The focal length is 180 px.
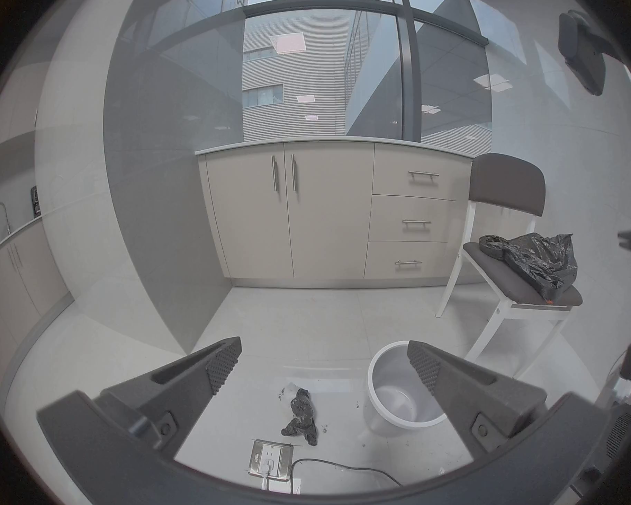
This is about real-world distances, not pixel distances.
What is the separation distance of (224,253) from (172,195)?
41.4 centimetres

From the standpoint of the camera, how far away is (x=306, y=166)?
2.325 ft

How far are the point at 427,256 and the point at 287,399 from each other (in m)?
0.913

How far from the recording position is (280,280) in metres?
1.027

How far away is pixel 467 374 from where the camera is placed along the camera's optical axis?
45 mm

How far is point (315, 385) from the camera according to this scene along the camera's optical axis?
0.545 meters

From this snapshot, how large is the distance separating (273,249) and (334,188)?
41.5 centimetres

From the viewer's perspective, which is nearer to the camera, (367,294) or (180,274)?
(180,274)

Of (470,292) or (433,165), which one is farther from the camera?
(470,292)

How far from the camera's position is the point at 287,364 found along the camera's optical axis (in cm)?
62.1

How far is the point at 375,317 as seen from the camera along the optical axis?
0.834 metres

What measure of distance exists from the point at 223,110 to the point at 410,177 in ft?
3.559

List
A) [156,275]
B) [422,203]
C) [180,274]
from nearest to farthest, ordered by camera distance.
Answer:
[156,275] < [180,274] < [422,203]

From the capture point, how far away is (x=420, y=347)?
0.076 metres

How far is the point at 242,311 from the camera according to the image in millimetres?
888

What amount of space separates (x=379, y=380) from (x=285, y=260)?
67.4 cm

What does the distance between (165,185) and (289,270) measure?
0.684 m

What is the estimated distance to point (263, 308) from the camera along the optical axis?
0.912m

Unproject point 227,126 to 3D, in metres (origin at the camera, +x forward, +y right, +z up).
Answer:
(0.886, -0.537, 0.760)

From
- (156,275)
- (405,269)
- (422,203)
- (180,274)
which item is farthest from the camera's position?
(405,269)

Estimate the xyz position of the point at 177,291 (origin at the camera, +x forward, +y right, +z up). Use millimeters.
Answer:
(600, -552, -152)

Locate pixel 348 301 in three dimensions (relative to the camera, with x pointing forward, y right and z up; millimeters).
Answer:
(950, 177, -267)

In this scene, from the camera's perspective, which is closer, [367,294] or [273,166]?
[273,166]
